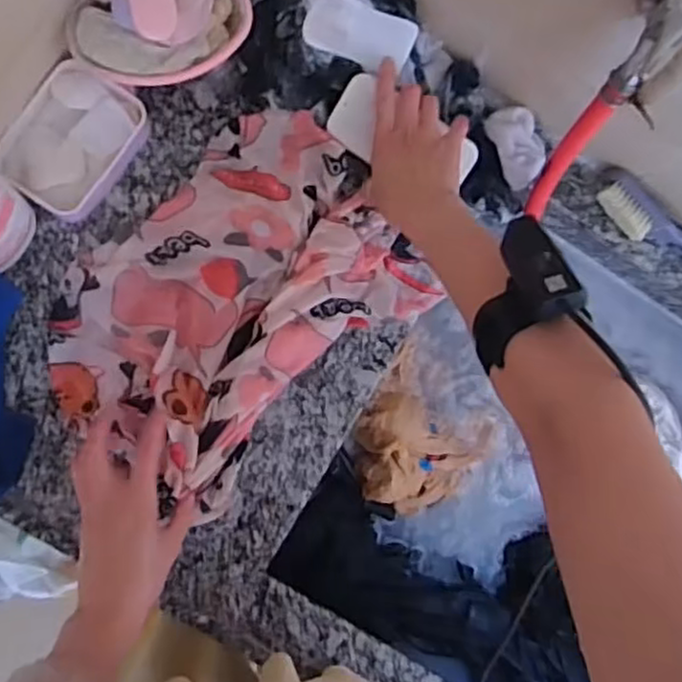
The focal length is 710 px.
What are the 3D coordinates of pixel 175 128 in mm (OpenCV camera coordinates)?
(-158, -203, 683)

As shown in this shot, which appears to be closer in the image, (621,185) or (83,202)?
(83,202)

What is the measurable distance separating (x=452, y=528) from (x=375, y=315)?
0.298 meters

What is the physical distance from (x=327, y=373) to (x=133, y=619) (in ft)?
0.897

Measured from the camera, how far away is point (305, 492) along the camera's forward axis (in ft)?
2.222

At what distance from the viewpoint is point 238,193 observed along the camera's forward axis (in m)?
0.674

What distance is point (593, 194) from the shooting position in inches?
29.45

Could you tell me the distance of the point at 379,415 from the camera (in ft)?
2.601

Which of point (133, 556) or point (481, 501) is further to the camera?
point (481, 501)

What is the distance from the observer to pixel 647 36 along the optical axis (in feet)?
1.614

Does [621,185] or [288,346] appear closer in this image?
[288,346]

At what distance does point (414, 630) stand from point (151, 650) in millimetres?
288

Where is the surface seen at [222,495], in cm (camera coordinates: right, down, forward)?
(-10.6, 13.8, 64.0)

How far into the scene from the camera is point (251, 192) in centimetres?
67.5

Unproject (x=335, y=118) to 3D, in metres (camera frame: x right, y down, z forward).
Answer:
(-0.005, -0.211, 0.677)

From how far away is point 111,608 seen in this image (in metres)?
0.540

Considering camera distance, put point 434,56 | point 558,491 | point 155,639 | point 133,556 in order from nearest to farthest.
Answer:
1. point 558,491
2. point 133,556
3. point 434,56
4. point 155,639

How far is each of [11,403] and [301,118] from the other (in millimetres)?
369

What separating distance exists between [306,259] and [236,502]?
23.5 cm

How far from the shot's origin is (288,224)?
2.202 feet

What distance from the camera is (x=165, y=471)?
612 mm

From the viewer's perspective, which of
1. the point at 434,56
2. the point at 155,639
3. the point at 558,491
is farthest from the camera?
the point at 155,639

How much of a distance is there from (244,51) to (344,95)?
3.95 inches
